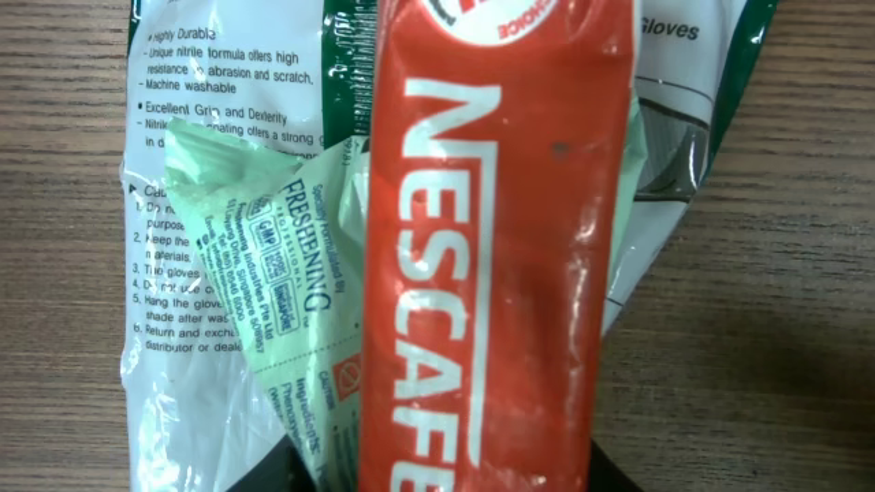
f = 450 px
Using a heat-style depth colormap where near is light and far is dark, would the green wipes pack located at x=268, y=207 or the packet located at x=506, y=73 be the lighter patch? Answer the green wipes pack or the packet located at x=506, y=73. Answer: The packet.
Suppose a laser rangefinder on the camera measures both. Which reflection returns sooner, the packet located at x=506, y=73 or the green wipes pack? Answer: The packet.
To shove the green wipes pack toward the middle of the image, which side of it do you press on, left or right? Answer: Left.
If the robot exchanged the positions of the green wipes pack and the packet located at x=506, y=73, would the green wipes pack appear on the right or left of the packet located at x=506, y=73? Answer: Right.
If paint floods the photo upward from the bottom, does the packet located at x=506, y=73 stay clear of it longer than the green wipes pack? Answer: Yes.
